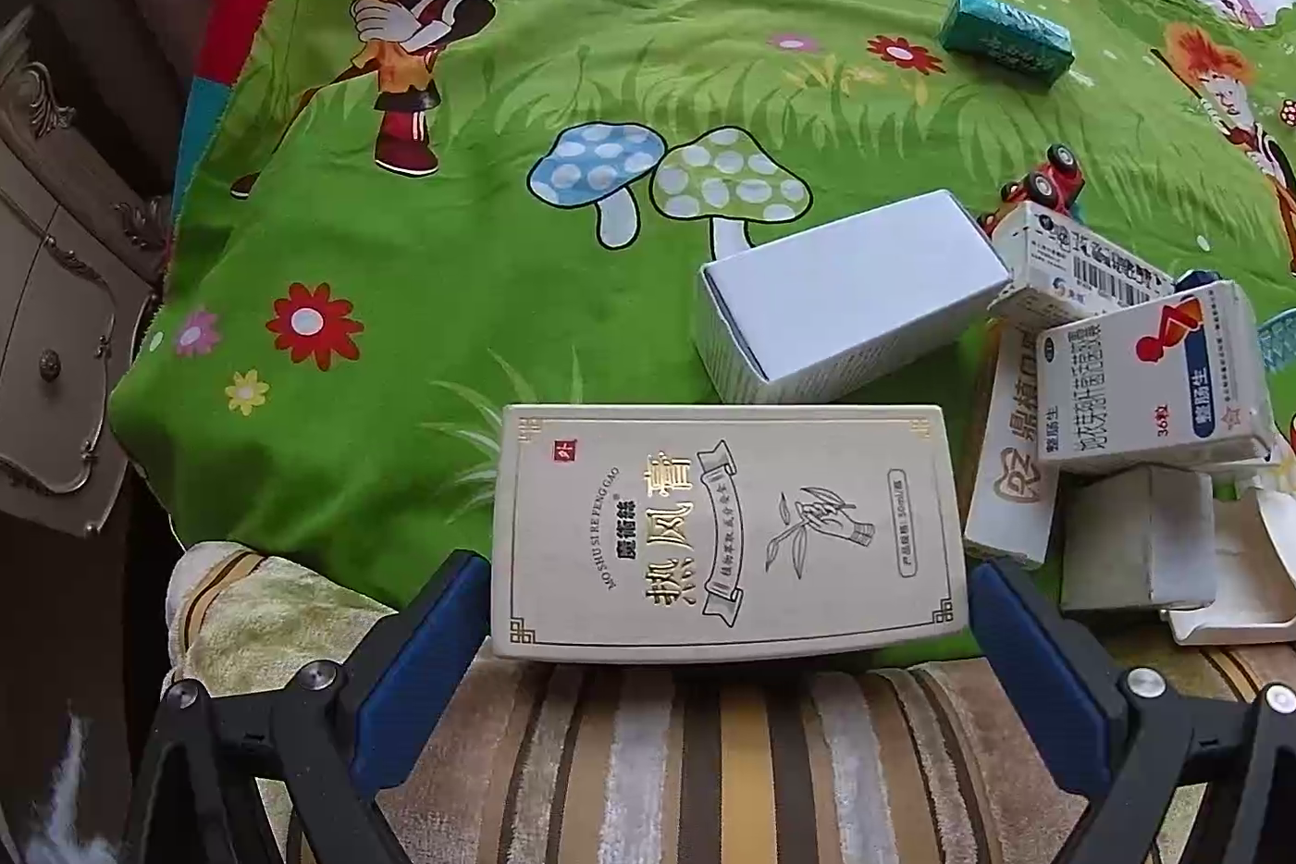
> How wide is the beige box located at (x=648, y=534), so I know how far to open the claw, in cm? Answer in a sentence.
The real-world width of the beige box located at (x=648, y=534) is close to 5.0 cm.
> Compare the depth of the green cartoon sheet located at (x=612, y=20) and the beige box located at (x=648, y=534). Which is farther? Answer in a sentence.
Of the green cartoon sheet located at (x=612, y=20) and the beige box located at (x=648, y=534), the one farther from the camera is the green cartoon sheet.
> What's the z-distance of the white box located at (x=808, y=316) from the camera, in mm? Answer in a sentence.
In this image, the depth of the white box located at (x=808, y=316) is roughly 137 mm.
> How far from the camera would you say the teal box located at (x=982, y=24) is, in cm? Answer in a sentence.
The teal box located at (x=982, y=24) is at a depth of 22.8 cm.
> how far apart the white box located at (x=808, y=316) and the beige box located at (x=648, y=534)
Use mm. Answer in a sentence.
The beige box located at (x=648, y=534) lies at a distance from the white box located at (x=808, y=316) of about 65 mm.
